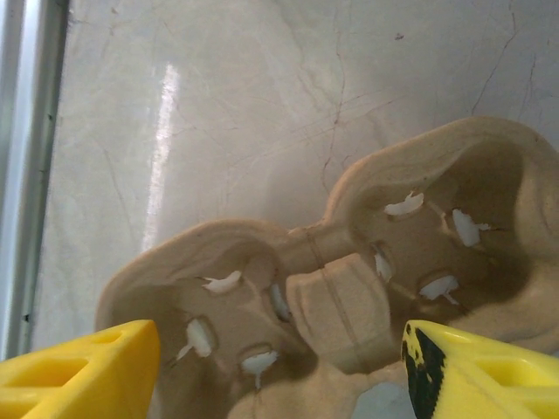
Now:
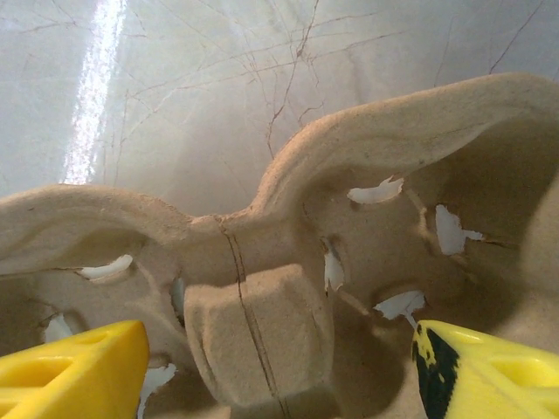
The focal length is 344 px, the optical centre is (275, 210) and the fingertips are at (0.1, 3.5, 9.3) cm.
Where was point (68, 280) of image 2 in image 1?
[198, 293]
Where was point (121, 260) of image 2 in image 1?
[233, 275]
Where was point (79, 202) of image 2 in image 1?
[225, 228]
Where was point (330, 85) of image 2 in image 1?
[360, 139]
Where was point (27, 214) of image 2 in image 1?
[197, 238]
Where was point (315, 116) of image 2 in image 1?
[353, 160]
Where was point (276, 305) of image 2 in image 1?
[347, 278]
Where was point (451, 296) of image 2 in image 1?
[478, 277]
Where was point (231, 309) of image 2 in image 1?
[319, 283]
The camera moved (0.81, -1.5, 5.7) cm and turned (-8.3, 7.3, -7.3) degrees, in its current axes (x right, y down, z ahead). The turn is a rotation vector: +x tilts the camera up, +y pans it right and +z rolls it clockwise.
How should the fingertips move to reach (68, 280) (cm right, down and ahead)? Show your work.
Match in image 1: (198, 293)
Lens distortion: small
With the camera's turn undone = (198, 293) rotated by (8.3, -7.3, 7.3) degrees = (146, 231)
Parallax in x = 146 − 68 = 78 px
Pixels from centre = 146 − 275 = -129 px
Depth = (focal length × move right − pixels from centre × move ahead) / parallax = (344 × 0.81 − (-129) × 5.7) / 78 = (278.64 − (-735.3)) / 78 = 1013.94 / 78 = 13.0 cm
Right of the camera = (x − centre x) × depth / focal length = (68 − 275) × 13.0 / 344 = -7.8 cm
Down from the camera = (y − centre y) × depth / focal length = (280 − 210) × 13.0 / 344 = 2.6 cm
From the fingertips = (right, down, depth) − fingertips = (-7.8, 2.6, 13.0) − (0.1, 3.5, 9.3) = (-7.9, -0.9, 3.7) cm
Would closing now pinch that exact spot? no
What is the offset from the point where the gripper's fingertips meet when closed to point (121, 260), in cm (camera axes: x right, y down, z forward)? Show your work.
Match in image 1: (233, 275)
Lens distortion: small
With the camera's turn undone = (233, 275) rotated by (8.3, -7.3, 7.3) degrees = (184, 217)
Parallax in x = 184 − 121 = 63 px
Pixels from centre = 184 − 275 = -91 px
Depth = (focal length × move right − pixels from centre × move ahead) / parallax = (344 × 0.81 − (-91) × 5.7) / 63 = (278.64 − (-518.7)) / 63 = 797.34 / 63 = 12.7 cm
Right of the camera = (x − centre x) × depth / focal length = (121 − 275) × 12.7 / 344 = -5.7 cm
Down from the camera = (y − centre y) × depth / focal length = (260 − 210) × 12.7 / 344 = 1.8 cm
From the fingertips = (right, down, depth) − fingertips = (-5.7, 1.8, 12.7) − (0.1, 3.5, 9.3) = (-5.8, -1.7, 3.4) cm
Would closing now pinch that exact spot? no
